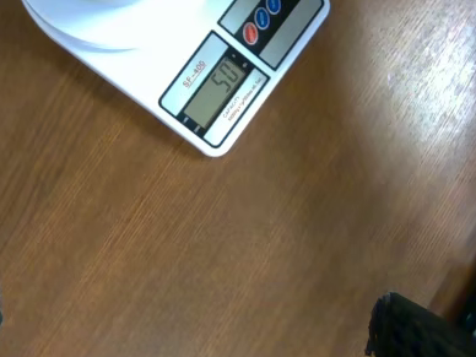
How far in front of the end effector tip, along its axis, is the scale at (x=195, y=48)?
It's 22.6 centimetres.

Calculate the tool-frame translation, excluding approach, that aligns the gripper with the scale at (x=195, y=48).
You'd move 0.3 centimetres right and 2.4 centimetres up.

